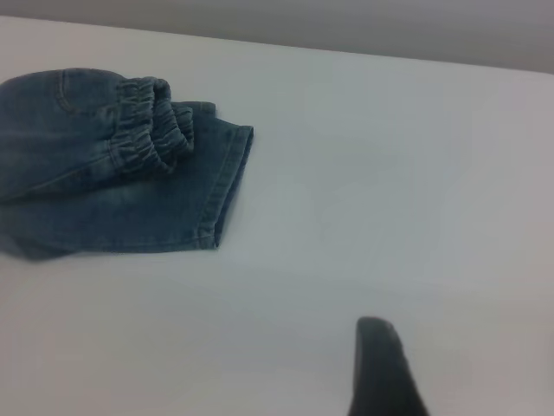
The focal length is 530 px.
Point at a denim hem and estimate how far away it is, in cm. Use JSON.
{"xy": [210, 227], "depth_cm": 53.6}
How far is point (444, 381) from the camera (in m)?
0.44
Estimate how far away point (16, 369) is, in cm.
44.8
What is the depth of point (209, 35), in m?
0.84
